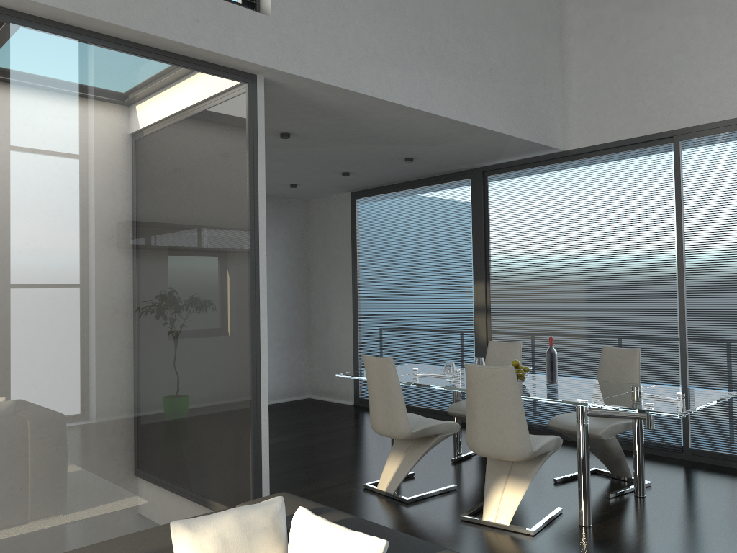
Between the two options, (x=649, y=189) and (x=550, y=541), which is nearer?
(x=550, y=541)

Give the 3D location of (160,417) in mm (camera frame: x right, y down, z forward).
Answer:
(-1077, 733, 3310)

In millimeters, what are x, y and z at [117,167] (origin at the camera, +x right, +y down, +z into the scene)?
(-1257, -546, 3198)

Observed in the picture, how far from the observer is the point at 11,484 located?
111 inches

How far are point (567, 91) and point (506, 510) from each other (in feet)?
13.0

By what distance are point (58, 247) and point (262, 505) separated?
1.74 metres

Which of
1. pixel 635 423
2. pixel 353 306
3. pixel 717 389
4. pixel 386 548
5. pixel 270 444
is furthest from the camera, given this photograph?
pixel 353 306

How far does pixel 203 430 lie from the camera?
11.4ft

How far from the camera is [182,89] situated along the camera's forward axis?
3.46 metres

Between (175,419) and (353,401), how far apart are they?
4.85 meters

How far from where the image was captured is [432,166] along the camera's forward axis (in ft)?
21.7

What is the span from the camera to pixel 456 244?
6.92 metres

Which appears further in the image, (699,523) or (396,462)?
(396,462)

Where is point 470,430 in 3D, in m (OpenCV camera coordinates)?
(0.62, 0.94, 3.88)

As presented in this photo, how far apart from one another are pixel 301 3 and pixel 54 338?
2.37 metres

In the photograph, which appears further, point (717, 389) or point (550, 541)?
point (717, 389)

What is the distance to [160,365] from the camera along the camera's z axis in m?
3.32

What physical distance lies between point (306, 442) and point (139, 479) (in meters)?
2.93

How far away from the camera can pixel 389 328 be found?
25.0 ft

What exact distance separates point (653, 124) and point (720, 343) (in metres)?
1.88

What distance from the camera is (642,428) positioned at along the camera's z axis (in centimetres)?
428

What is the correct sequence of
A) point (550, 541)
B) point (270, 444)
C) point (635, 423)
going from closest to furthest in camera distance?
point (550, 541)
point (635, 423)
point (270, 444)

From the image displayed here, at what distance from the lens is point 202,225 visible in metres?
3.51
